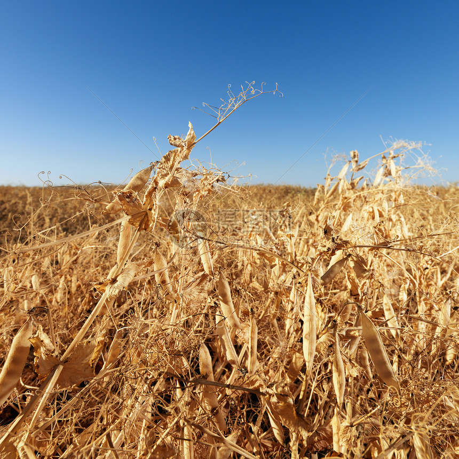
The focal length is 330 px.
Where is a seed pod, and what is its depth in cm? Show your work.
Pixel: (309, 326)
Edges: (309, 371), (310, 272)
Span in pixels = sqrt((310 - 309)^2 + (371 - 272)^2) = 99 px
True span: about 6.3 cm
Depth = focal length * true span / span in pixels = 330 * 6.3 / 99 = 21.0 cm
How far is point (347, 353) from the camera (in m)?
0.248
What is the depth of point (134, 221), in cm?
22.2
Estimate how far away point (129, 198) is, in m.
0.218
